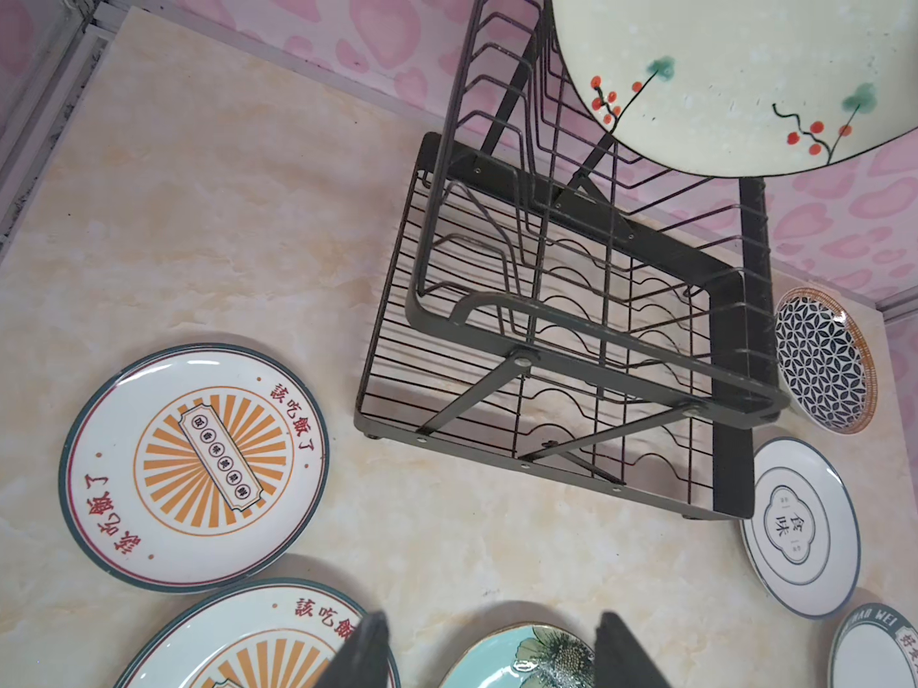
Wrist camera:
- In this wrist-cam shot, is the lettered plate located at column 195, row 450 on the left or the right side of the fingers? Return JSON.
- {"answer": "left"}
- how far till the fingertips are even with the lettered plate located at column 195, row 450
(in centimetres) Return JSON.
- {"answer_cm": 22.8}
